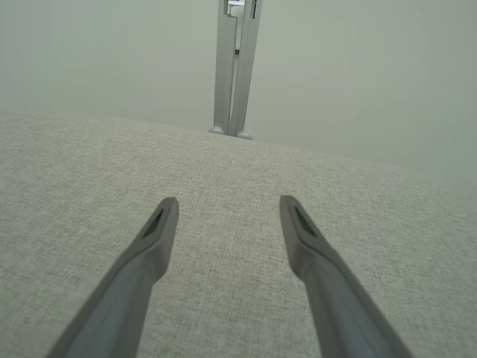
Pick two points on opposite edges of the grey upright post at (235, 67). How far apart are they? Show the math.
True span ~ 7.7 cm
Endpoints: (215, 66), (252, 69)
Span in the image = sqrt((252 - 215)**2 + (69 - 66)**2) = 37 px
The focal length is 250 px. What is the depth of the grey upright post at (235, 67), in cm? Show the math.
Distance from the camera = focal length * true span / span in the image = 250 * 7.7 / 37 = 52.0 cm
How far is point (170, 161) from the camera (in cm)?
23.2
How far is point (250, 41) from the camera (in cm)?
48.6
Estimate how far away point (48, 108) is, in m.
0.33
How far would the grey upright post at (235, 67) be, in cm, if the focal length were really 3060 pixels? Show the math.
Distance from the camera = focal length * true span / span in the image = 3060 * 7.7 / 37 = 636.8 cm
